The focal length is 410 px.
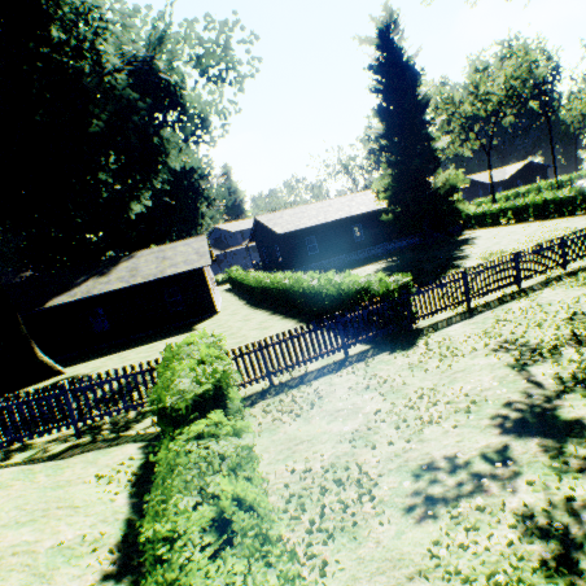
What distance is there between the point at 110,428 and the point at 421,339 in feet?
30.6

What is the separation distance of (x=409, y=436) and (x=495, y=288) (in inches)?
377

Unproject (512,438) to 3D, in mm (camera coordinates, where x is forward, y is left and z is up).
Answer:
(6255, -3553, -2357)

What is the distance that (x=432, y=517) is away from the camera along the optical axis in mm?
5146

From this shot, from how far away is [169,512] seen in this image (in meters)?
4.22

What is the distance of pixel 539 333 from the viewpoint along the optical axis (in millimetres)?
10152

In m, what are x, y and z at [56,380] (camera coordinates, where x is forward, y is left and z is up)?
(22.17, 11.93, -4.53)

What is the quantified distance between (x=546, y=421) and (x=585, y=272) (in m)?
10.8

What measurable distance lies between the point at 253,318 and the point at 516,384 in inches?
712

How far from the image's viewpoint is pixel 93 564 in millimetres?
5581

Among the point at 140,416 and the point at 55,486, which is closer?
the point at 55,486

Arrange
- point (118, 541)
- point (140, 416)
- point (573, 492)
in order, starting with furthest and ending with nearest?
point (140, 416), point (118, 541), point (573, 492)

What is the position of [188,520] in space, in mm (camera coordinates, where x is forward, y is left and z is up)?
(3982, 991, -2198)

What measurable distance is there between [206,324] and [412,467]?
22.0 metres

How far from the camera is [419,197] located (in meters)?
36.5

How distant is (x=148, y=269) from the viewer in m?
30.3

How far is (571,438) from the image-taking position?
19.1 feet

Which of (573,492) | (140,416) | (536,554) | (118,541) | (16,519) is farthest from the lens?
(140,416)

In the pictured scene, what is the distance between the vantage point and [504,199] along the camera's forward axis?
66653 mm

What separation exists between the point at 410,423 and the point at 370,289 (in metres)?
7.11

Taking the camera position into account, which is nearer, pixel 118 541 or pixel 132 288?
pixel 118 541

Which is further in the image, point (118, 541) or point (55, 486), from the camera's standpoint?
point (55, 486)

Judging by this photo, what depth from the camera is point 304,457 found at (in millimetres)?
7624
